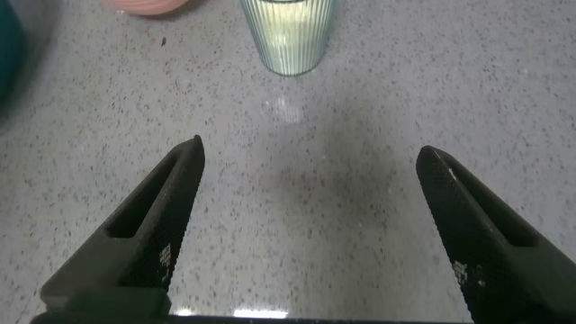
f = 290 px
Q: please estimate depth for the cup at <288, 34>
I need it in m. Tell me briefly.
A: The cup at <288, 34> sits 0.235 m from the camera.
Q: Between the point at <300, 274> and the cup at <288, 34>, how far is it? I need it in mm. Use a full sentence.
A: In the real scene, the cup at <288, 34> and the point at <300, 274> are separated by 203 mm, point to point.
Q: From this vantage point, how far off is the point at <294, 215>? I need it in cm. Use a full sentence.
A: The camera is separated from the point at <294, 215> by 27.0 cm.
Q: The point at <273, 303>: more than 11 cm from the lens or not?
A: yes
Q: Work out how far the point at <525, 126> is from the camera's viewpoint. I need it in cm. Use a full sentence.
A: The point at <525, 126> lies at roughly 27.9 cm from the camera.
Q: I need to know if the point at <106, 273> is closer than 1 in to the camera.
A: no
